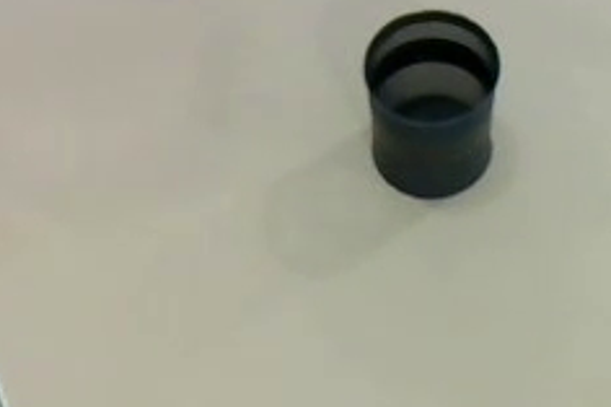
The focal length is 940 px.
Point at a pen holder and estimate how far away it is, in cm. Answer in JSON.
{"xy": [433, 60], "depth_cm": 59.2}
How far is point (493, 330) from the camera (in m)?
0.59
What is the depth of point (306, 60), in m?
0.67
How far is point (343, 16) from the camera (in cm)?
68.1
